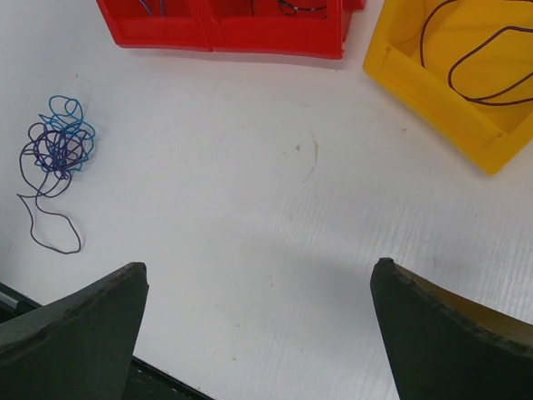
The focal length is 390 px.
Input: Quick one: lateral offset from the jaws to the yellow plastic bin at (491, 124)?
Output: 14.2 centimeters to the right
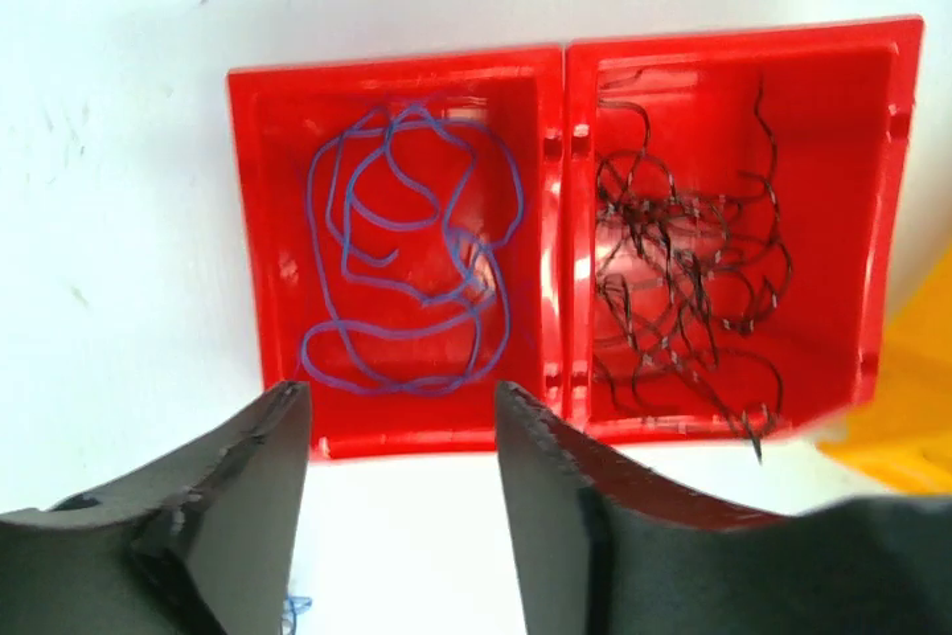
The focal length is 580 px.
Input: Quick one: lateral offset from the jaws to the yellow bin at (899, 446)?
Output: 23.2 centimeters to the right
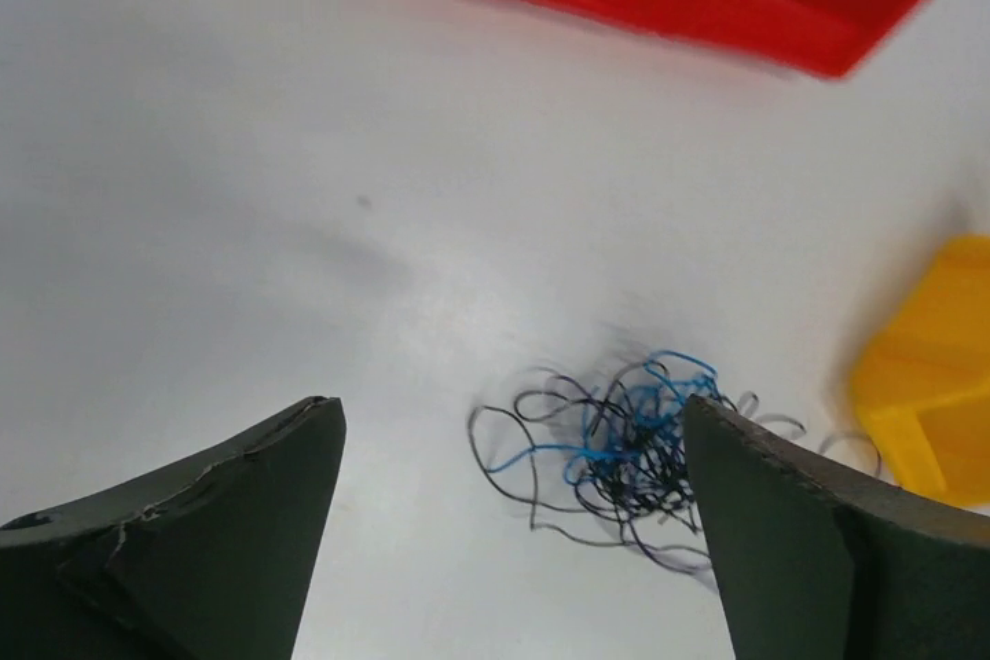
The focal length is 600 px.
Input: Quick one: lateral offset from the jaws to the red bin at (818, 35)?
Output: 13.9 centimeters to the right
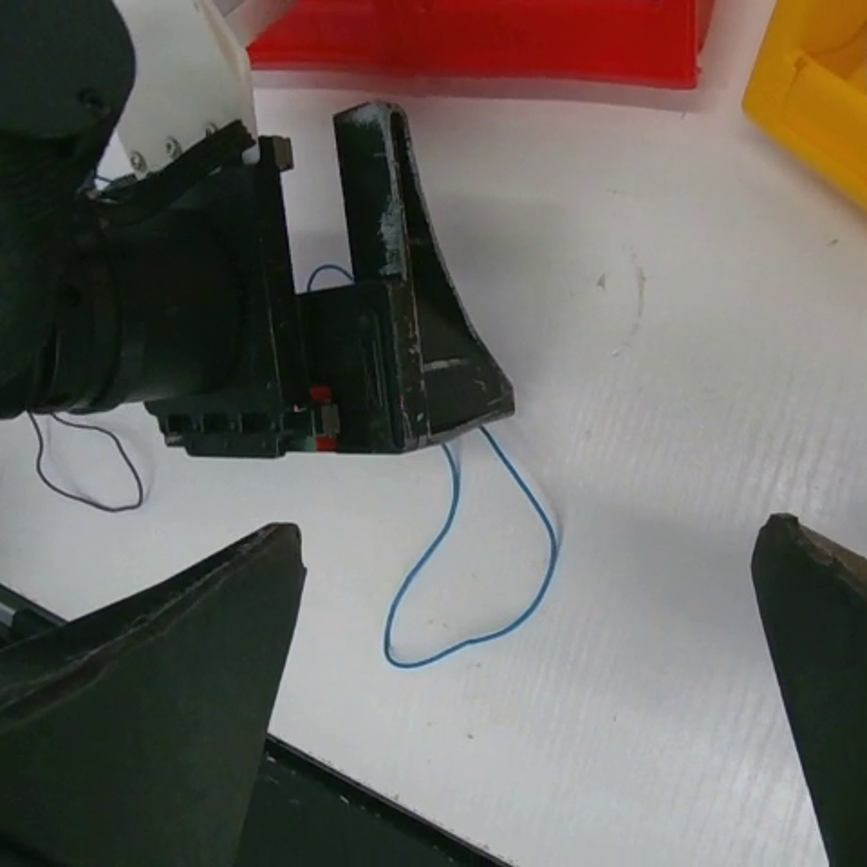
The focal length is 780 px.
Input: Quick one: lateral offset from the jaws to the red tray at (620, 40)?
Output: 3.4 centimeters to the right
